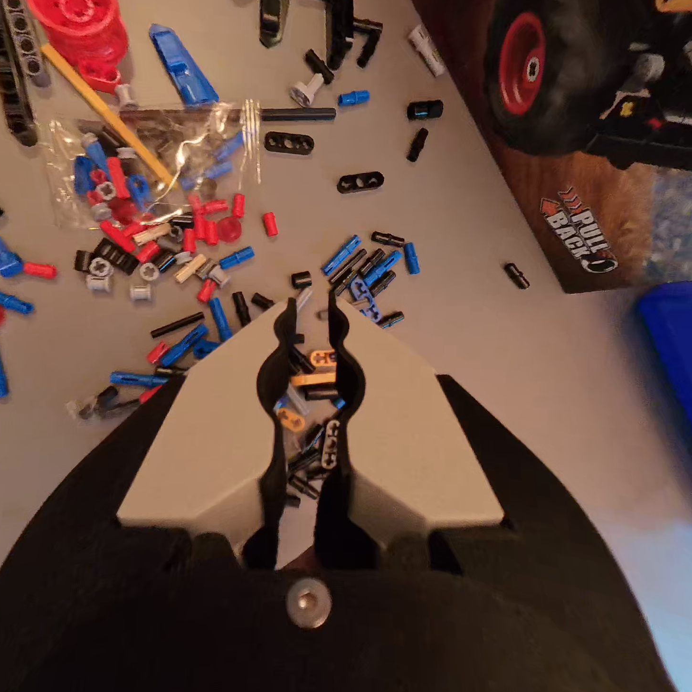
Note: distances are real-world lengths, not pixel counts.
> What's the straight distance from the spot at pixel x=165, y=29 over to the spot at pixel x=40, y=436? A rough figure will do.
0.18 metres
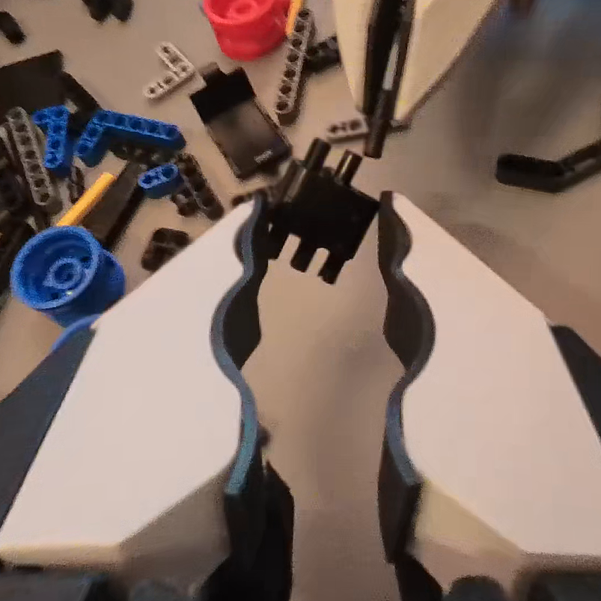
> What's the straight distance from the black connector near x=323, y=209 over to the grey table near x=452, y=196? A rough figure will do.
0.08 metres
